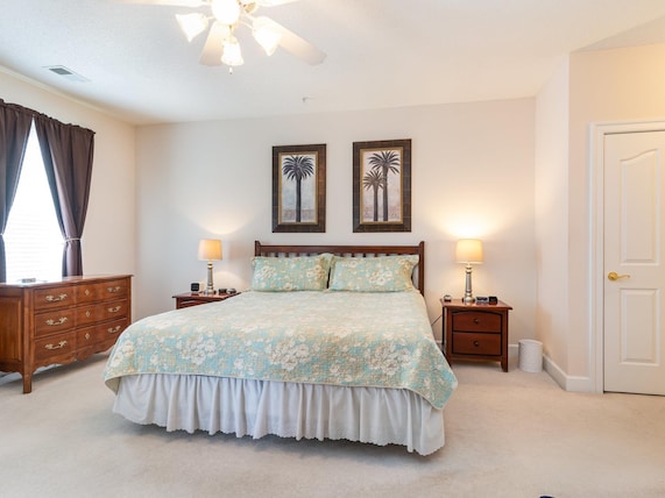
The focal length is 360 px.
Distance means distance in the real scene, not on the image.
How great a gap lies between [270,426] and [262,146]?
3403 millimetres

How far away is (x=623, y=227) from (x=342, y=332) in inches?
96.3

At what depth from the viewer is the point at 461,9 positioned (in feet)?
7.79

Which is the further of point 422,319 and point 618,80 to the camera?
point 618,80

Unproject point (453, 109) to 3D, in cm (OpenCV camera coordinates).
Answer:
(136, -156, 397)

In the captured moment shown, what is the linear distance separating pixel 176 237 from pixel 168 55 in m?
2.38

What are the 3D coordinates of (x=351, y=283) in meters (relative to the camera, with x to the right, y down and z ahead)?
(0.19, 0.35, 3.64)

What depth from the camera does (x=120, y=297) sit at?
394cm

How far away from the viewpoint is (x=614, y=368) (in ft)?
9.14

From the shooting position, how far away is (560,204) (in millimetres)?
3055

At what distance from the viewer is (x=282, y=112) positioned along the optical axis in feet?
14.3

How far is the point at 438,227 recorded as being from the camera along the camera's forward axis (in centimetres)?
402

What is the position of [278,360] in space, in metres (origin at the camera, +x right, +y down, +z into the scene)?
(-0.30, 0.62, 2.03)

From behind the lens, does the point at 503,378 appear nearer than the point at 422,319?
No

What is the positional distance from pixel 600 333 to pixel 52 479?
3691 mm

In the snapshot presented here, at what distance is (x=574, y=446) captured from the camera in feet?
6.66

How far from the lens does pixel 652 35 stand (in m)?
2.58

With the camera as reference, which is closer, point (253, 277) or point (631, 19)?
point (631, 19)

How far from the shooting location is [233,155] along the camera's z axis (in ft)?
15.1

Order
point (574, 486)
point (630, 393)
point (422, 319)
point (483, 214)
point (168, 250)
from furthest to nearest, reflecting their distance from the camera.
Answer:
point (168, 250) → point (483, 214) → point (630, 393) → point (422, 319) → point (574, 486)

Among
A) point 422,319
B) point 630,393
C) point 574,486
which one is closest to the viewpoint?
point 574,486

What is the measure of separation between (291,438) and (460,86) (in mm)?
3459

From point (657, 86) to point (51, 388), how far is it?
542 centimetres
